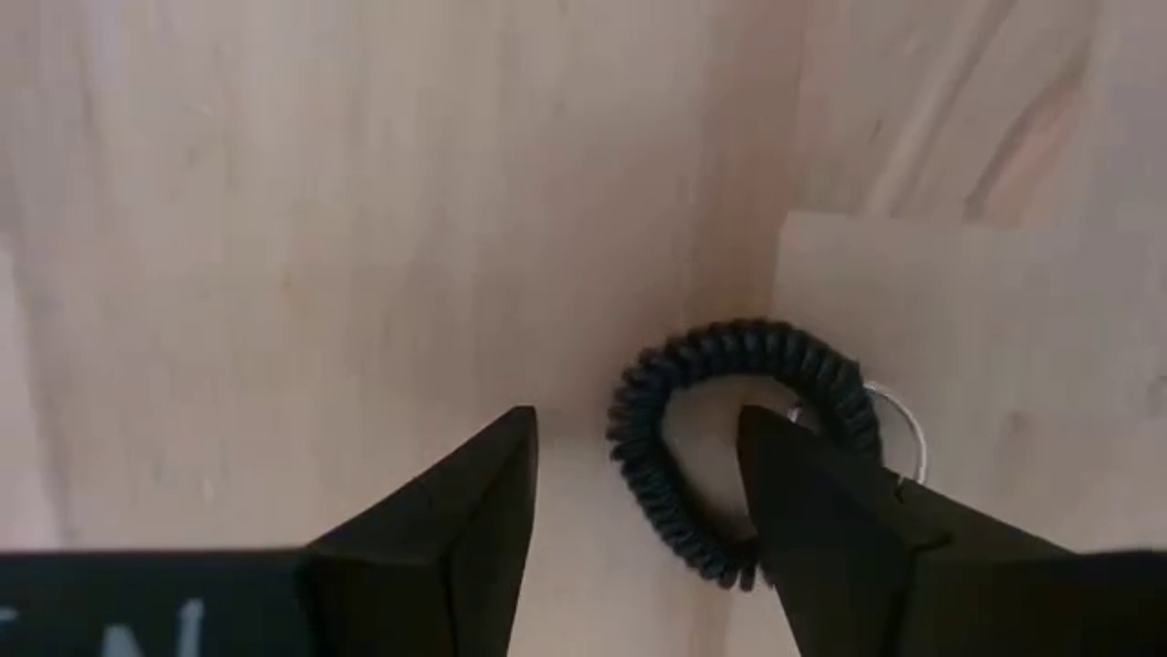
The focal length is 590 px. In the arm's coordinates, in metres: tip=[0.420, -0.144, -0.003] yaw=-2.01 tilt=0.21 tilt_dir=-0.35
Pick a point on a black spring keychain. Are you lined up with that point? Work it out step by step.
Black spring keychain: pixel (759, 347)
Spot straight below the gripper: (642, 436)
Error right in the image ~ 0.020 m
Error up in the image ~ 0.017 m
Image right, in the arm's axes = (cos(yaw), sin(yaw)) = (cos(-2.01), sin(-2.01)) = (-0.425, -0.905)
Image up, in the arm's axes = (-sin(yaw), cos(yaw)) = (0.905, -0.425)
Move = error right * image right + error up * image up = 0.020 * (-0.425, -0.905) + 0.017 * (0.905, -0.425) = (0.007, -0.025) m
Goal = tip + move = (0.420, -0.144) + (0.007, -0.025) = (0.427, -0.169) m
Distance to move = sqrt(0.007**2 + (-0.025)**2) = 0.026 m
Lined up (within 0.02 m)? 0.026 >= 0.02, so no
